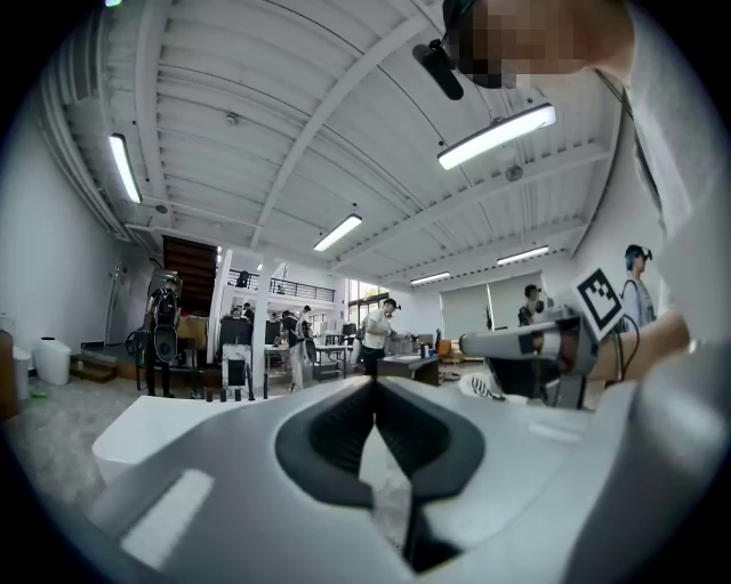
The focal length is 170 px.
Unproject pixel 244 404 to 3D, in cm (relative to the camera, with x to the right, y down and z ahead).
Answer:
(-84.0, 77.6, 87.7)

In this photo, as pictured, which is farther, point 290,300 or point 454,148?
point 290,300

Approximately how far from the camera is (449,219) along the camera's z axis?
261.2 centimetres

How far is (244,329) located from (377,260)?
325.5cm

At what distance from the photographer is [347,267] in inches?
175.35

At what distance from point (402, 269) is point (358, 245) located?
181.9 centimetres

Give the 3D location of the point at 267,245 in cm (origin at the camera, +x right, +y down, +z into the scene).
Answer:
(-209.3, -89.2, 317.1)

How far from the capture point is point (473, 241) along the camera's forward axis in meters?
3.245

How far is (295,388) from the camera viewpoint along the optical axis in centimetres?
257.6

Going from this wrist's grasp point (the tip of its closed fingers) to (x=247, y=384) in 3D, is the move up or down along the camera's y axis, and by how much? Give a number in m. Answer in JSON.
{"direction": "down", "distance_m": 1.469}

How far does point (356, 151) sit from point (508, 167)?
5.855ft

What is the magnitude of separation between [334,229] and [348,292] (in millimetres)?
3185

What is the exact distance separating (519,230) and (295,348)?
4.817 meters

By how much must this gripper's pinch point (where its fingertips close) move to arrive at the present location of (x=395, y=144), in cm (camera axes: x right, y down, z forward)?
(24.8, -151.1, 130.6)

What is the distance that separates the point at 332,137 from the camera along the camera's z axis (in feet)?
4.346

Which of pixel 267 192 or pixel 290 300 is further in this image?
pixel 290 300

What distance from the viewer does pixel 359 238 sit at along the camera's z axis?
127.79 inches

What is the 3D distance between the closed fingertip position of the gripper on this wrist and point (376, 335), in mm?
2282

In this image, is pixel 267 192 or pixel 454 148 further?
pixel 267 192

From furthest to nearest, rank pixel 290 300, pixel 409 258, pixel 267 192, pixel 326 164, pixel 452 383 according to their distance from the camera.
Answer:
pixel 290 300 → pixel 409 258 → pixel 452 383 → pixel 267 192 → pixel 326 164

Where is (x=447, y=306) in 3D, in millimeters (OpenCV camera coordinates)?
(2407, 535, 5111)

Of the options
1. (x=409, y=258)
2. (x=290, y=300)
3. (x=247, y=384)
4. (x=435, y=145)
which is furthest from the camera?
(x=290, y=300)

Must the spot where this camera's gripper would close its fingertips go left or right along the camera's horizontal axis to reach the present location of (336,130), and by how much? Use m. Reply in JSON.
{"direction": "left", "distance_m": 0.323}

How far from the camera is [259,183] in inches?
68.74

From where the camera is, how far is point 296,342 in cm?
275.8

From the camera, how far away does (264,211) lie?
207.9 centimetres

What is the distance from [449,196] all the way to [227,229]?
12.370 feet
